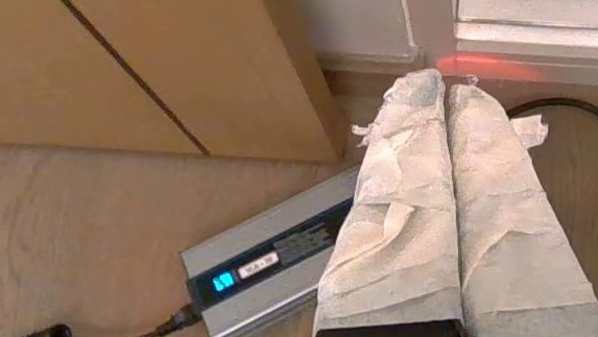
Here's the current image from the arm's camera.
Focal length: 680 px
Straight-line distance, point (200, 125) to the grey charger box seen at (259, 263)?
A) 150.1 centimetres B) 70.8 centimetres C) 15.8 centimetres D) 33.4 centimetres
C
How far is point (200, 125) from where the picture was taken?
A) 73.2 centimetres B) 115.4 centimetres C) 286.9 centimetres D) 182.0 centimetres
A
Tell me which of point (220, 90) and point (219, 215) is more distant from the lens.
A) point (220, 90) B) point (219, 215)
B
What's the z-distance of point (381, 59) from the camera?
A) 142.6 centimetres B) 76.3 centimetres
B
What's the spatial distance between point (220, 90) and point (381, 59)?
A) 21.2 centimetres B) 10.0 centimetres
A
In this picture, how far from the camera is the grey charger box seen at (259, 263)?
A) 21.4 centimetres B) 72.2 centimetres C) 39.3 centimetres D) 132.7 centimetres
B
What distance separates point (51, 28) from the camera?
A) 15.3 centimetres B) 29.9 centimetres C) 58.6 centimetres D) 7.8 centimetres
C
